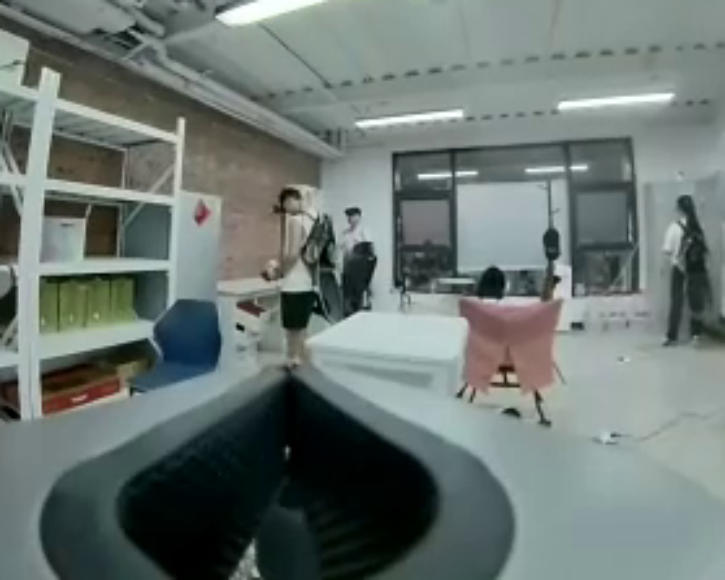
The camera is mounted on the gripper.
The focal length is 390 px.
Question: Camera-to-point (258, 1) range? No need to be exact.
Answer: 1.6 meters

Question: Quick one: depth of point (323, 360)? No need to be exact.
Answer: 1.7 meters

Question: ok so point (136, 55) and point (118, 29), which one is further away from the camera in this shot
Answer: Point (136, 55)

